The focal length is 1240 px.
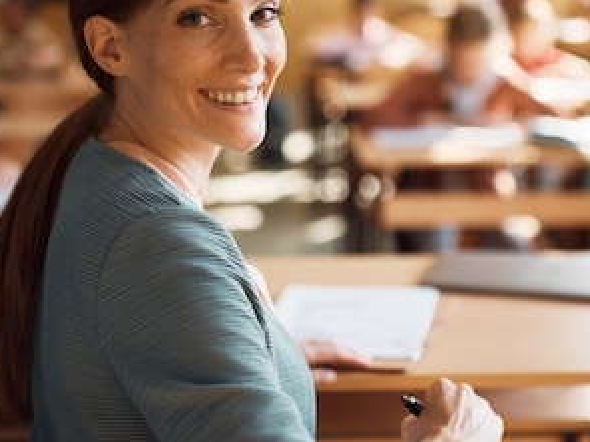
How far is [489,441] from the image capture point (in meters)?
1.23

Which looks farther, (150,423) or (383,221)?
(383,221)

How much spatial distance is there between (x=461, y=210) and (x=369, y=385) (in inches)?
73.1

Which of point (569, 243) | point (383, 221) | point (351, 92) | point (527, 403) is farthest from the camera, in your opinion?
point (351, 92)

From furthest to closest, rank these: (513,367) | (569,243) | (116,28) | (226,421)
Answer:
(569,243), (513,367), (116,28), (226,421)

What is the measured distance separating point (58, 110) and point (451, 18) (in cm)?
192

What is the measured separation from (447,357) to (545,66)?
14.3 feet

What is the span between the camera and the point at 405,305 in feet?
6.25

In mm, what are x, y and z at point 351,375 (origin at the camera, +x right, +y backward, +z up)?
(75, -1630, -202)

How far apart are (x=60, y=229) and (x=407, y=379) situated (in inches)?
23.5

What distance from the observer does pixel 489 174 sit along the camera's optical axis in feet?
13.3

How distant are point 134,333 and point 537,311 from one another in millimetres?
988

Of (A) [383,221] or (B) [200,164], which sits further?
(A) [383,221]

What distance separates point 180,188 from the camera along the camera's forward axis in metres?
1.25

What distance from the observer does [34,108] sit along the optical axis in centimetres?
546

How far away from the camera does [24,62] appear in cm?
650

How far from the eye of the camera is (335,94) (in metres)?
5.76

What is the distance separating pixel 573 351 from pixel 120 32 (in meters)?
0.83

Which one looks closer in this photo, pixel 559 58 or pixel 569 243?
pixel 569 243

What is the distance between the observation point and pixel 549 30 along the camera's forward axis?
6.41 m

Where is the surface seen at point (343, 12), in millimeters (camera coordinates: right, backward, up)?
(407, -10320, 1734)

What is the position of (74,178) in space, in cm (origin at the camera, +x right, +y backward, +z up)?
(-22, -123, 4)

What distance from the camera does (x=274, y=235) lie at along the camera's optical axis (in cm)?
579
